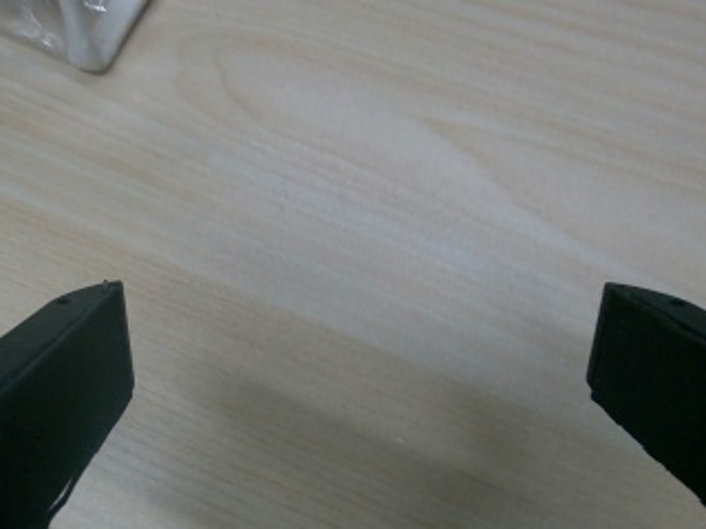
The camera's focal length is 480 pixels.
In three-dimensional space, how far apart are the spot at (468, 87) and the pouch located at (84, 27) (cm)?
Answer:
approximately 12.7 centimetres
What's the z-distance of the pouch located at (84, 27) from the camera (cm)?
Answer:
approximately 15.2 centimetres
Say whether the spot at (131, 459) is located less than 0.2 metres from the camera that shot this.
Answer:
yes
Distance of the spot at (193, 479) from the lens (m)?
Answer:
approximately 0.112 metres
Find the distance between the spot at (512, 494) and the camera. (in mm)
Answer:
approximately 115 millimetres
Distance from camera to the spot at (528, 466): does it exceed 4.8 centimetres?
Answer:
yes
